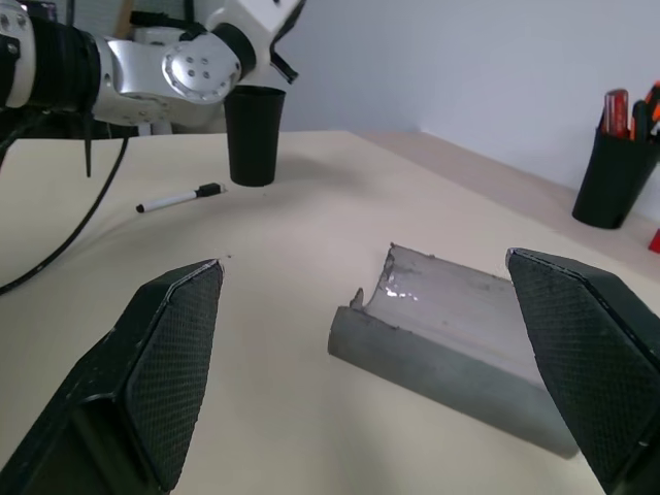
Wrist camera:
Question: Guess how far the surface at (559, 203) is from the lens.
Answer: ~58.6cm.

Question: Report the depth value at the surface at (184, 424).
Answer: ~7.3cm.

Question: what depth is the surface at (624, 303) at
Answer: ~6.7cm.

Question: Depth to the surface at (210, 98), please.
Answer: ~33.0cm.

